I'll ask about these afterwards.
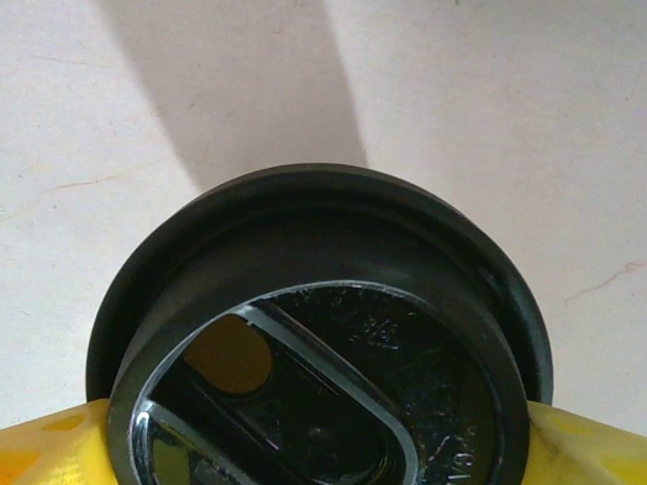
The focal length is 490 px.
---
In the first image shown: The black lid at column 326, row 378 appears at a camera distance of 8.4 centimetres.
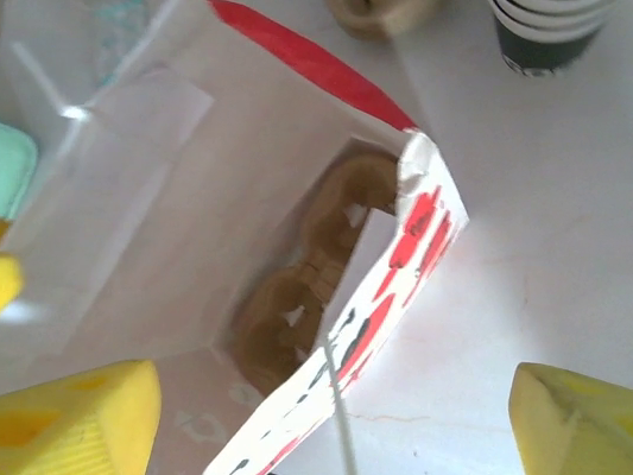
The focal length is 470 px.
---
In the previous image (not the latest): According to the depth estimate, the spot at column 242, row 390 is 8.7 centimetres from the camera.
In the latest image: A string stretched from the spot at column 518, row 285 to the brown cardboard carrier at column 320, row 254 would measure 16.0 centimetres.
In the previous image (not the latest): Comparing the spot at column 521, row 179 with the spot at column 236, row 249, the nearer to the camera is the spot at column 236, row 249.
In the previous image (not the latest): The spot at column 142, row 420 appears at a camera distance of 8.0 centimetres.
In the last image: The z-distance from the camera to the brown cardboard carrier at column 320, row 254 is 38.7 centimetres.
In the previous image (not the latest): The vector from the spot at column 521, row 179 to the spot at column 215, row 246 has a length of 14.4 centimetres.
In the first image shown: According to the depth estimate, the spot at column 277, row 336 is 8.0 centimetres from the camera.
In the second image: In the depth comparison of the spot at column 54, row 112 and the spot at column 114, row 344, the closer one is the spot at column 114, row 344.
